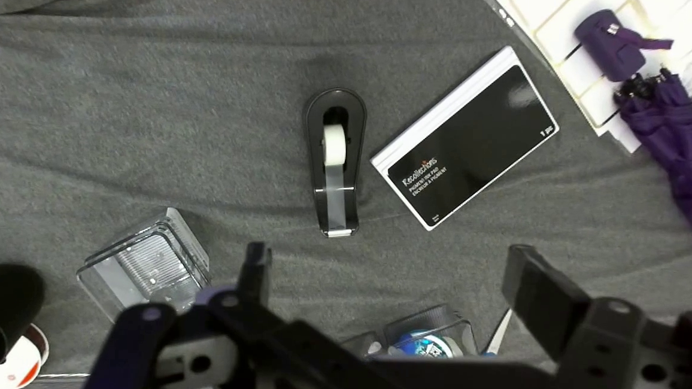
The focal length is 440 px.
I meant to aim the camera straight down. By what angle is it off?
24 deg
